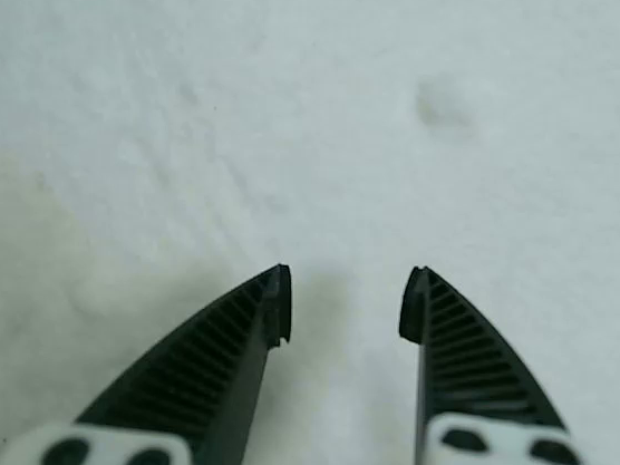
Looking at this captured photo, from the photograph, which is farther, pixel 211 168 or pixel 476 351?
pixel 211 168

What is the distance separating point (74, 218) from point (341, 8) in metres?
0.110

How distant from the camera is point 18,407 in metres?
0.158

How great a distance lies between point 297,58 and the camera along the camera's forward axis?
164 millimetres

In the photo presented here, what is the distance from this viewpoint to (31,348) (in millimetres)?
159

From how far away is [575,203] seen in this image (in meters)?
0.155

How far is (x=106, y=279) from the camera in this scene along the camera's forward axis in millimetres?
160

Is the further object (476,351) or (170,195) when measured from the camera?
(170,195)

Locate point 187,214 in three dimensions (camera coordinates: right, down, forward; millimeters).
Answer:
(-39, -6, 161)

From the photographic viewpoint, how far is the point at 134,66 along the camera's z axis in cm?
16.6

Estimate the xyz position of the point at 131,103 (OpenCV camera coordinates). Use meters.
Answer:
(-0.059, -0.042, 0.165)

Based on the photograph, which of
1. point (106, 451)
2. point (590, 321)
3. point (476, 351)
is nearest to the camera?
point (106, 451)

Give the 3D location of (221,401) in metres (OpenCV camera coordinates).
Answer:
(-0.015, 0.029, 0.089)

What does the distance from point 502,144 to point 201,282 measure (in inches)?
4.07

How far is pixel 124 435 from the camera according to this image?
77mm

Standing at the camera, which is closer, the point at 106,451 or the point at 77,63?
the point at 106,451

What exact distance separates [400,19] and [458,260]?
8.0 centimetres

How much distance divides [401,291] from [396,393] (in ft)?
0.099

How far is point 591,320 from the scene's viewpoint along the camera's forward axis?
0.501 feet

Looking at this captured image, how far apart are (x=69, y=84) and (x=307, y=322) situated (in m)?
0.110

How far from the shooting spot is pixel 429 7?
0.535 feet

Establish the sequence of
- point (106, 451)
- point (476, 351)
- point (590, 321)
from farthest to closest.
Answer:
point (590, 321) → point (476, 351) → point (106, 451)

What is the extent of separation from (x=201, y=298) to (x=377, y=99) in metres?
0.084
